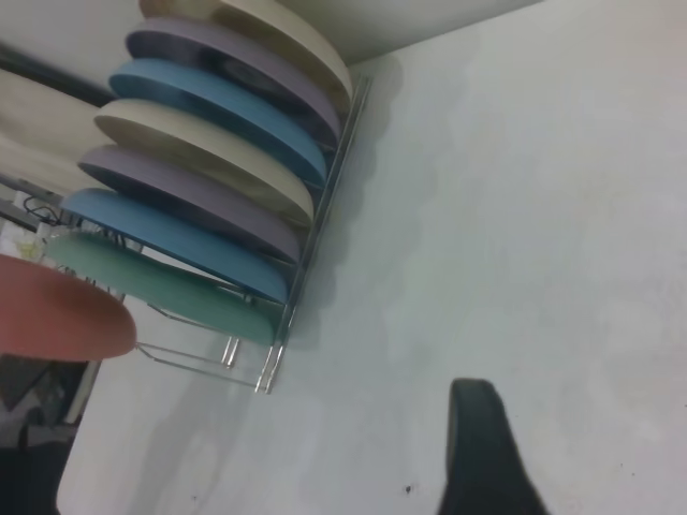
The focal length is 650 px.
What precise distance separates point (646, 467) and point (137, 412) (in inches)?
24.92

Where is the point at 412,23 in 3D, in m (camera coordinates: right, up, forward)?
(0.063, 0.201, 0.549)

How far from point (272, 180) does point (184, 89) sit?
8.6 cm

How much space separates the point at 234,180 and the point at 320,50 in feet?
0.385

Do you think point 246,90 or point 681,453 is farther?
point 246,90

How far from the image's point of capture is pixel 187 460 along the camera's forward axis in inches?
25.44

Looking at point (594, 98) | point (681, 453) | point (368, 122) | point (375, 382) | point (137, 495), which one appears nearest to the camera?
point (681, 453)

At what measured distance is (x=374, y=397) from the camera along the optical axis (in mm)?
452

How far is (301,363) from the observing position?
0.541 meters

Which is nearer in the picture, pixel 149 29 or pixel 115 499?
pixel 149 29

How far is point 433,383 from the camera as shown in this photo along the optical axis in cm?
41.0

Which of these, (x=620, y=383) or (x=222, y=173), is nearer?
(x=620, y=383)

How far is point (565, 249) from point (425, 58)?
0.253 metres

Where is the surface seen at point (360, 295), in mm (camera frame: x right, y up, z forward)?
(17, -25, 506)

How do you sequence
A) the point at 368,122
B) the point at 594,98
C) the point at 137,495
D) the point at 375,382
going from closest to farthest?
1. the point at 594,98
2. the point at 375,382
3. the point at 368,122
4. the point at 137,495

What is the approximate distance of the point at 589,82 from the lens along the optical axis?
395 millimetres

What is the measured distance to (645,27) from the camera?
376mm

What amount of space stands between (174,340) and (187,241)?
353 millimetres

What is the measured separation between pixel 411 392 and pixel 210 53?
26.2cm

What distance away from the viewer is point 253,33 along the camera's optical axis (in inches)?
18.27

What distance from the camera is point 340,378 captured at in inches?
19.30

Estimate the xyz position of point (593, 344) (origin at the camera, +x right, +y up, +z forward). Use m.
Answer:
(0.128, -0.041, 0.331)

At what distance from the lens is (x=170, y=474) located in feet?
2.179
